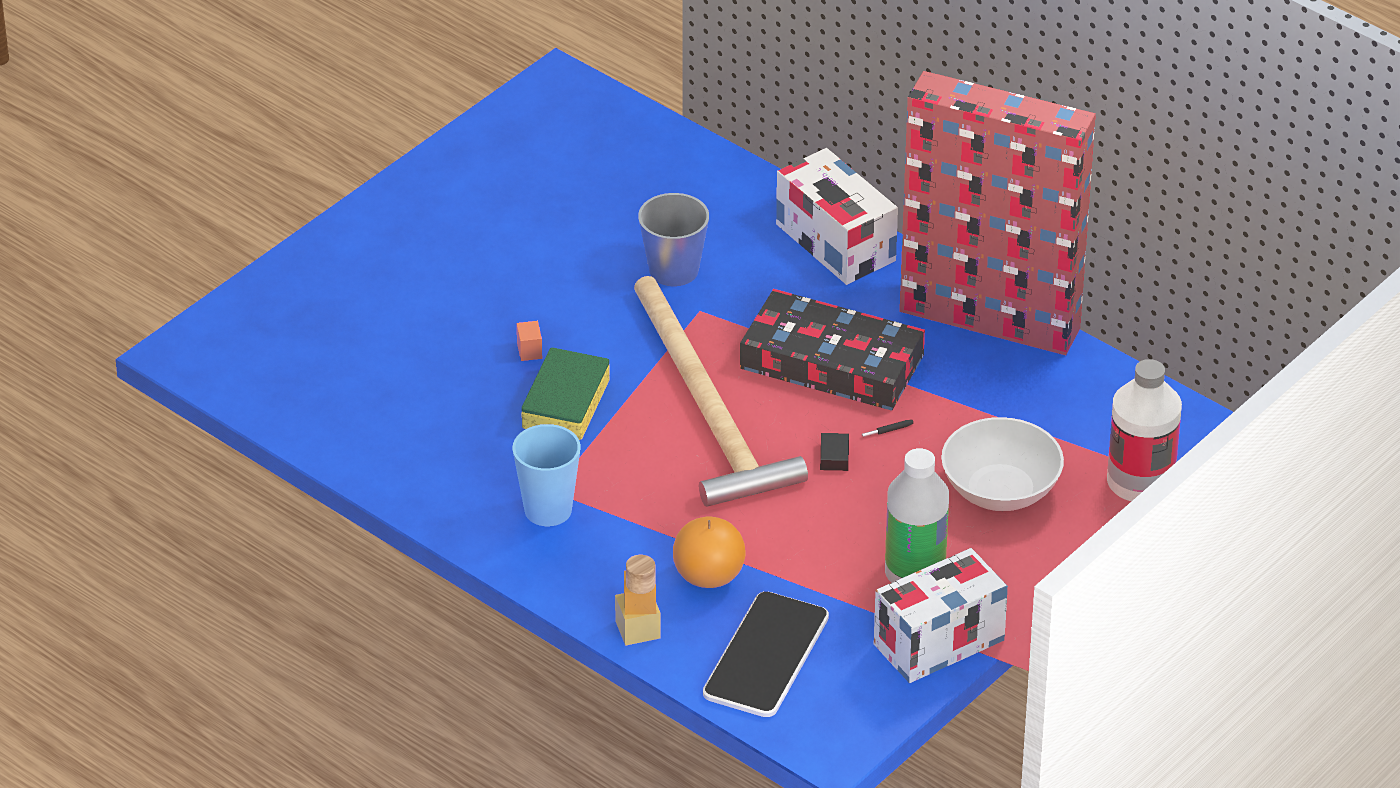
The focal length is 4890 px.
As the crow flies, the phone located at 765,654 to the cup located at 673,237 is 0.57 metres.
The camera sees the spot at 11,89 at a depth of 6.63 metres.
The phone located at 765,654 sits 4.84 metres from the camera.
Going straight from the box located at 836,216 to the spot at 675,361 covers 0.25 metres.
